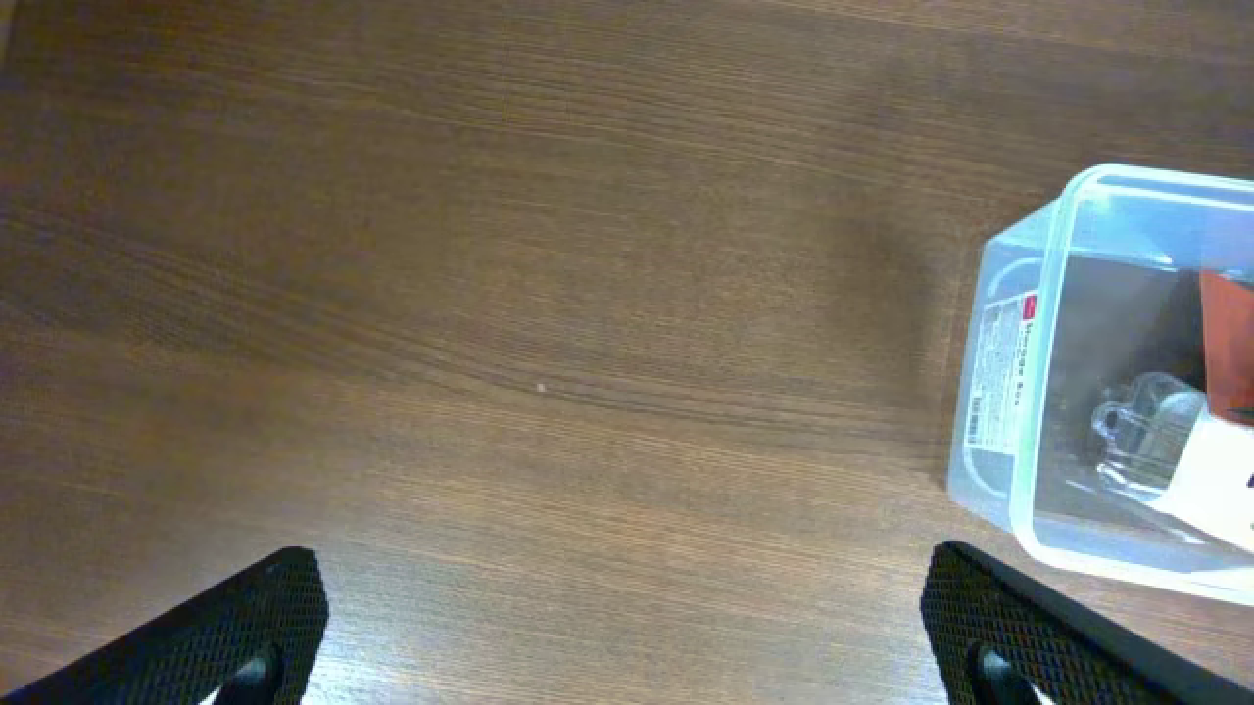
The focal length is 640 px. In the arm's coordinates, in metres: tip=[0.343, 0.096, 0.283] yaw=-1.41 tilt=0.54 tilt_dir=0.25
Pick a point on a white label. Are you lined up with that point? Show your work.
White label: at (1008, 320)
Spot straight below the gripper: (652, 449)
Error right in the image: about 0.182 m
Error up in the image: about 0.072 m
Image right, in the arm's axes = (cos(yaw), sin(yaw)) = (cos(-1.41), sin(-1.41)) = (0.160, -0.987)
Image up, in the arm's axes = (-sin(yaw), cos(yaw)) = (0.987, 0.160)
Move = error right * image right + error up * image up = 0.182 * (0.160, -0.987) + 0.072 * (0.987, 0.160) = (0.100, -0.168) m
New position = tip + move = (0.343, 0.096) + (0.100, -0.168) = (0.443, -0.072) m
Length of the move = sqrt(0.100^2 + (-0.168)^2) = 0.196 m
Lined up (within 0.02 m)? 0.196 >= 0.02, so no
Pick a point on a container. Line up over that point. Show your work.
Container: at (1086, 312)
Spot straight below the gripper: (652, 449)
Error right in the image: about 0.261 m
Error up in the image: about 0.085 m
Image right, in the arm's axes = (cos(yaw), sin(yaw)) = (cos(-1.41), sin(-1.41)) = (0.160, -0.987)
Image up, in the arm's axes = (-sin(yaw), cos(yaw)) = (0.987, 0.160)
Move = error right * image right + error up * image up = 0.261 * (0.160, -0.987) + 0.085 * (0.987, 0.160) = (0.126, -0.244) m
New position = tip + move = (0.343, 0.096) + (0.126, -0.244) = (0.469, -0.148) m
Length of the move = sqrt(0.126^2 + (-0.244)^2) = 0.275 m
Lined up before moving (within 0.02 m)? 0.275 >= 0.02, so no
